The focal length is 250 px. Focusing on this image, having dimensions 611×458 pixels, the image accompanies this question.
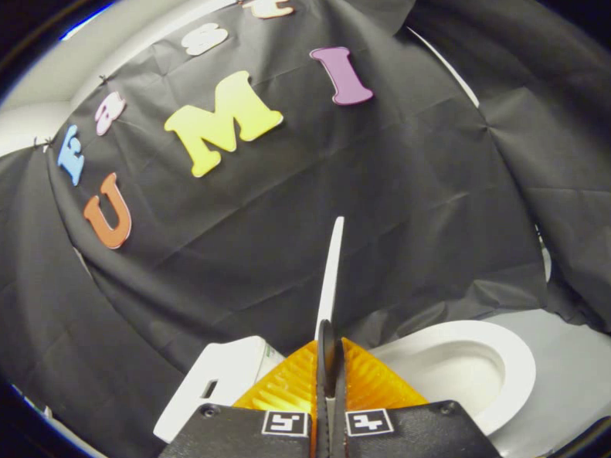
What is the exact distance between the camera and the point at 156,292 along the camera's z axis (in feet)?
3.250

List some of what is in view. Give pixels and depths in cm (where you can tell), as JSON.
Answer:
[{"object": "toilet lid", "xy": [513, 375]}, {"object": "bowl", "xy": [449, 368]}, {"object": "black cloth wall", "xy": [310, 218], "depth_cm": 91.5}]

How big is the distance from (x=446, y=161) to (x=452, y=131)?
13.7cm

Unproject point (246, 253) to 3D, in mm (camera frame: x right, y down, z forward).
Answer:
(-235, 108, 955)

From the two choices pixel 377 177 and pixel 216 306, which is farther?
pixel 216 306

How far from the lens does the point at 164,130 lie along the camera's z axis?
0.801 metres

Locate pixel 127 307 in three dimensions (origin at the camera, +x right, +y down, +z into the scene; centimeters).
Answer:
(-93.9, 43.1, 97.5)

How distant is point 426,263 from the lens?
948mm

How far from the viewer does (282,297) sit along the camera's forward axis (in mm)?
1013

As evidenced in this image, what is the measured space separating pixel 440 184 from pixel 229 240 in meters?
0.850

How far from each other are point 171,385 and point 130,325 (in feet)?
1.413

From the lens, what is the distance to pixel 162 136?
0.808m

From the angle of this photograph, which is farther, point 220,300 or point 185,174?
point 220,300

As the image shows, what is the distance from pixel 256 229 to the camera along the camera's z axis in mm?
926

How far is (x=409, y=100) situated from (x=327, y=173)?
1.486 feet

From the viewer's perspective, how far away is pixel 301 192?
2.912 ft

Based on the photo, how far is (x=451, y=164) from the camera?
2.591 ft
